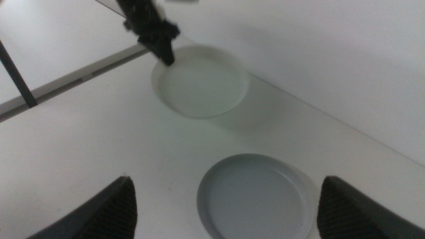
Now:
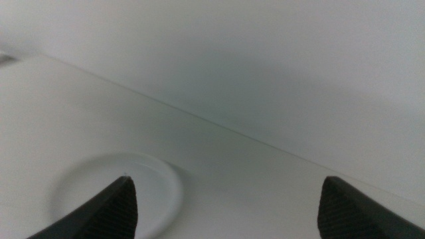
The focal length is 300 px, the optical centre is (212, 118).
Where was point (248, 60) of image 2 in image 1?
[415, 72]
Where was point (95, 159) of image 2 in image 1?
[235, 161]
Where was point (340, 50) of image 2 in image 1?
out of view
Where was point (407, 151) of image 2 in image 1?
out of view
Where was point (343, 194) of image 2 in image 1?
on the gripper
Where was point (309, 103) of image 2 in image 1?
out of view
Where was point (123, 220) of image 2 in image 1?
on the gripper
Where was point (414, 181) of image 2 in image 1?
out of view
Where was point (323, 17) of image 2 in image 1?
out of view
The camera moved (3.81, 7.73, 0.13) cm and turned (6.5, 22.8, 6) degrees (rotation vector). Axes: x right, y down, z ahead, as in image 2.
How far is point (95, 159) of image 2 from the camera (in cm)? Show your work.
Same point in image 1: (235, 161)
Lens distortion: small
Without the rotation = (235, 161) rotated by (-6.5, -22.8, -6) degrees = (118, 204)
Disparity in y = 204 - 159 = 45 px
Pixels from centre = 204 - 118 = 86 px
Depth = (focal length * move down - pixels from centre * move ahead) / disparity = (300 * 7.73 - 86 * 0.13) / 45 = (2319 - 11.18) / 45 = 2307.82 / 45 = 51.3 cm
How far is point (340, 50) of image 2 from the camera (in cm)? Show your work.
Same point in image 1: out of view, so can't triangulate
Depth by eye ≈ 50.9 cm
